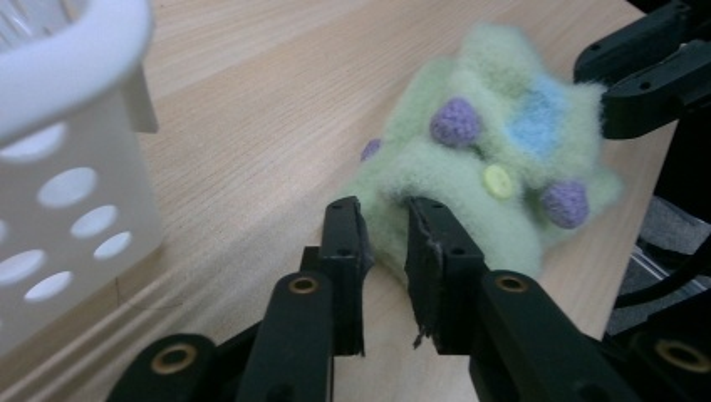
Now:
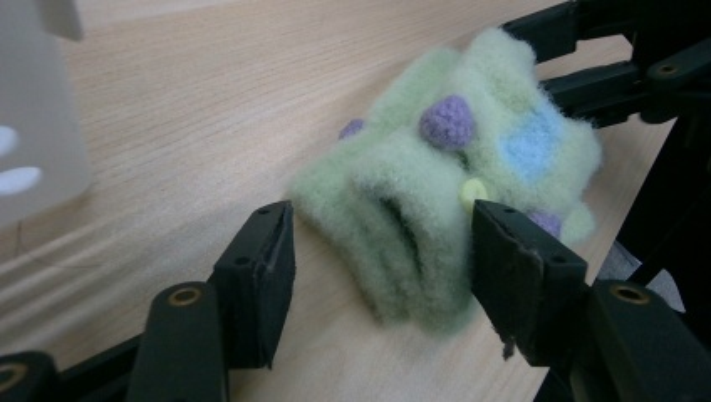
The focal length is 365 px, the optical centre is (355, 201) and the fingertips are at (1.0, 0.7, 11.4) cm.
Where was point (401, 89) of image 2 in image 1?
[407, 104]
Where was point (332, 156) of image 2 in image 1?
[359, 177]
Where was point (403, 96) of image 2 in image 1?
[410, 110]
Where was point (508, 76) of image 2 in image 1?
[499, 66]
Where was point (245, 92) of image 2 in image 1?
[272, 135]
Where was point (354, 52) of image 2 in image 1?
[360, 78]
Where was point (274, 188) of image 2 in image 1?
[312, 214]
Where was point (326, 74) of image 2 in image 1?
[338, 103]
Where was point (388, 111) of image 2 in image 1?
[399, 127]
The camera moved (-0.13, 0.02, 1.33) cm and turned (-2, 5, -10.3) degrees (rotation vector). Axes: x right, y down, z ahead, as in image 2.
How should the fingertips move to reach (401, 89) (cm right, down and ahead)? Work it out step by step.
In image 1: (407, 104)
Lens distortion: small
Without the rotation = (407, 104) rotated by (2, -5, 10.3) degrees = (393, 99)
Disparity in y = 99 - 89 = 10 px
Pixels from centre = 99 - 201 = -102 px
Depth = (focal length × move down - pixels from centre × move ahead) / disparity = (365 × 0.02 - (-102) × 1.33) / 10 = (7.3 - (-135.66)) / 10 = 142.96 / 10 = 14.3 cm
Right of the camera = (x - centre x) × depth / focal length = (401 - 355) × 14.3 / 365 = 1.8 cm
Down from the camera = (y - centre y) × depth / focal length = (89 - 201) × 14.3 / 365 = -4.4 cm
From the fingertips = (right, down, depth) - fingertips = (1.8, -4.4, 14.3) - (1.0, 0.7, 11.4) = (0.8, -5.1, 2.9) cm
If I closed now, would that point be between the fingertips? no
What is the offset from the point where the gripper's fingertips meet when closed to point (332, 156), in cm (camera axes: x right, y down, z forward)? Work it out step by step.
In image 1: (359, 177)
Lens distortion: small
Without the rotation = (359, 177) rotated by (2, -5, 10.3) degrees = (333, 162)
Disparity in y = 162 - 156 = 6 px, too small to triangulate
Estimated depth ≈ 12.6 cm
Right of the camera = (x - centre x) × depth / focal length = (332 - 355) × 12.6 / 365 = -0.8 cm
Down from the camera = (y - centre y) × depth / focal length = (156 - 201) × 12.6 / 365 = -1.6 cm
From the fingertips = (right, down, depth) - fingertips = (-0.8, -1.6, 12.6) - (1.0, 0.7, 11.4) = (-1.8, -2.3, 1.2) cm
If I closed now, would that point be between the fingertips? no
